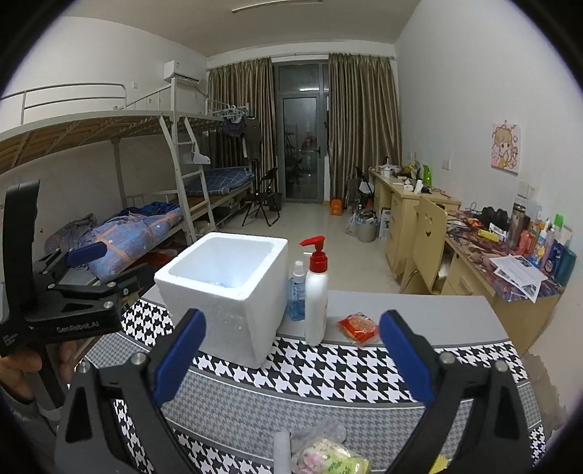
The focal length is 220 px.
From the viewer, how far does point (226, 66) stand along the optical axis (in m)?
2.932

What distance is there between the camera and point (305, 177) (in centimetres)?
380.6

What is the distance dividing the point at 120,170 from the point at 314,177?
9.988 feet

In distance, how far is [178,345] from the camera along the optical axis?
0.261ft

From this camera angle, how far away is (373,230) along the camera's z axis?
2425 millimetres

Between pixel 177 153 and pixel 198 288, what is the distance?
183.0 cm

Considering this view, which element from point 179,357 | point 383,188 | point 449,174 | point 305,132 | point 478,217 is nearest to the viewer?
point 179,357

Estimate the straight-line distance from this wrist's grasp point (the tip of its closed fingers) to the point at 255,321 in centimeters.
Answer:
18.0

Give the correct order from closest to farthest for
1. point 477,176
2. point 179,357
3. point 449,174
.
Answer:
point 179,357 → point 477,176 → point 449,174

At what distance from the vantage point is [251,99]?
10.402ft

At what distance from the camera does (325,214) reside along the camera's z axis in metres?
3.426

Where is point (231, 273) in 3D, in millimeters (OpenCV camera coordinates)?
(-126, 52, 452)

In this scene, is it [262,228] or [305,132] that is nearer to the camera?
[262,228]

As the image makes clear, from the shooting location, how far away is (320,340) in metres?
0.371

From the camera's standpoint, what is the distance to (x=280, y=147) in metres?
3.621

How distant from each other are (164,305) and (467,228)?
4.260ft

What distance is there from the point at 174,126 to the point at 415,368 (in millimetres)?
2164

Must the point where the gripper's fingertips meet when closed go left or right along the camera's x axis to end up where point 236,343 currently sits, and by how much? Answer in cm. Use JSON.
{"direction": "left", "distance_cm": 8.3}

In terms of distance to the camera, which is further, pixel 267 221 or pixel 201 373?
pixel 267 221

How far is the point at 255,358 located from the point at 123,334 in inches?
12.83

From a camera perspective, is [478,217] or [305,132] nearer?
[478,217]

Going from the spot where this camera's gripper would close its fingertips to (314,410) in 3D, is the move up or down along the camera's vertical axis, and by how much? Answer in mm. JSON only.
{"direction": "down", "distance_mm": 197}

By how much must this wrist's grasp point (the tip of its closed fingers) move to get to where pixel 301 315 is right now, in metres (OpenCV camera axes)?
(0.019, 0.098, 0.305)

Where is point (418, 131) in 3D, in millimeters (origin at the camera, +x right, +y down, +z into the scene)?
(1623, -1495, 2244)

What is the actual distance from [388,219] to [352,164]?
1.442 m

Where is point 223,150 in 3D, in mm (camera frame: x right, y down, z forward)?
(-1244, -1768, 3643)

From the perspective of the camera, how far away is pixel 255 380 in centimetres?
31.1
